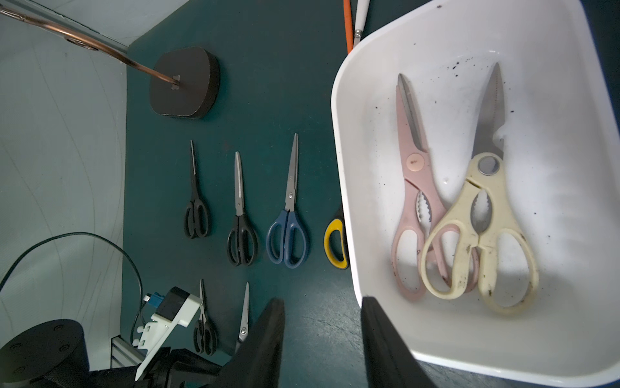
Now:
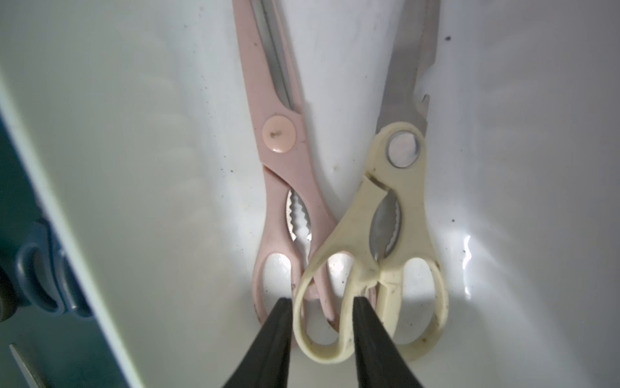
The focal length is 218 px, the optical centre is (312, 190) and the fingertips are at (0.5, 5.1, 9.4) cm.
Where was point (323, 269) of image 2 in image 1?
[439, 241]
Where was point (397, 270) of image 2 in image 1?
[491, 237]
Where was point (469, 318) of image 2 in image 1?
[562, 290]
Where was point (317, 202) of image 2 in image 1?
[436, 198]
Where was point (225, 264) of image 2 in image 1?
[376, 237]
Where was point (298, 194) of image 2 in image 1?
[424, 194]
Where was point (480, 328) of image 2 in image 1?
[571, 294]
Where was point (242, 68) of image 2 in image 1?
[398, 134]
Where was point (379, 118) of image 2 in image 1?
[472, 152]
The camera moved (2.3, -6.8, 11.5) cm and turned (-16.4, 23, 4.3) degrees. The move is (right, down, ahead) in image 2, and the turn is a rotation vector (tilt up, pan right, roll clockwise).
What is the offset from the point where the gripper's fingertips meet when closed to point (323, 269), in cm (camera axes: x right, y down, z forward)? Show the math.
Same point in image 1: (439, 241)
Lens distortion: small
Without the rotation = (439, 241) rotated by (16.4, -23, -4.3) degrees = (339, 169)
Shift in y = 169 - 269 = -100 px
Pixels from centre = 169 - 190 = -21 px
Depth = (focal length · move down - pixels from centre · move ahead) / shift = (218 · (-6.8) - (-21) · 11.5) / (-100) = (-1482.4 - (-241.5)) / (-100) = -1240.9 / (-100) = 12.4 cm
Right of the camera ≈ 0.6 cm
Down from the camera ≈ 4.2 cm
Offset = (right, down, depth) - fingertips = (0.6, 4.2, 12.4) - (0.5, 5.1, 9.4) = (0.1, -0.9, 3.0) cm
If I closed now, would that point be between the fingertips? no
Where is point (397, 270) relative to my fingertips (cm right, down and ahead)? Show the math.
Same point in image 1: (491, 237)
Lens distortion: small
Without the rotation = (491, 237) rotated by (16.4, -23, -4.3) degrees = (375, 162)
Shift in y = 162 - 270 = -108 px
Pixels from centre = 162 - 190 = -28 px
Depth = (focal length · move down - pixels from centre · move ahead) / shift = (218 · (-6.8) - (-28) · 11.5) / (-108) = (-1482.4 - (-322)) / (-108) = -1160.4 / (-108) = 10.7 cm
Right of the camera ≈ 4.1 cm
Down from the camera ≈ 3.7 cm
Offset = (right, down, depth) - fingertips = (4.1, 3.7, 10.7) - (0.5, 5.1, 9.4) = (3.6, -1.4, 1.3) cm
If I closed now, would that point be between the fingertips? no
